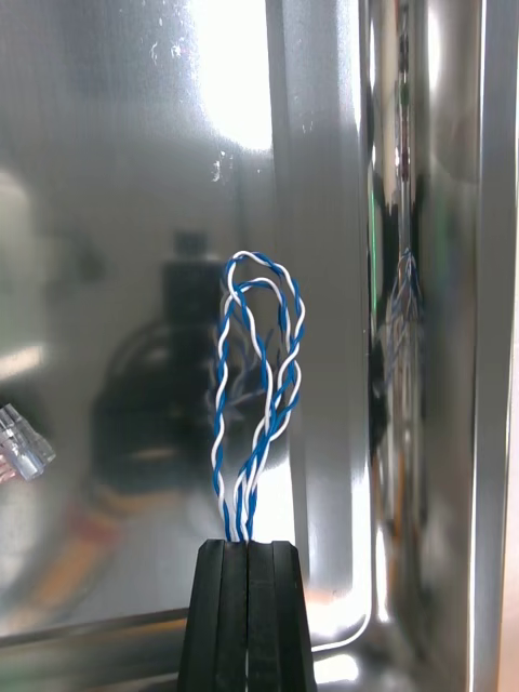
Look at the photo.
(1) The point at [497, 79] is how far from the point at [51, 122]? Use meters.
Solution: 0.117
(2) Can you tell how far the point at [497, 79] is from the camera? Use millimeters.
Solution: 104
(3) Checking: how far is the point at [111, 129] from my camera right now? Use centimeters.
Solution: 12.0
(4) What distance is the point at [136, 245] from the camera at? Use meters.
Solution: 0.125
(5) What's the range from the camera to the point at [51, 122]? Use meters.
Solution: 0.117
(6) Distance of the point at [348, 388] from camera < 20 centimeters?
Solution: Yes.
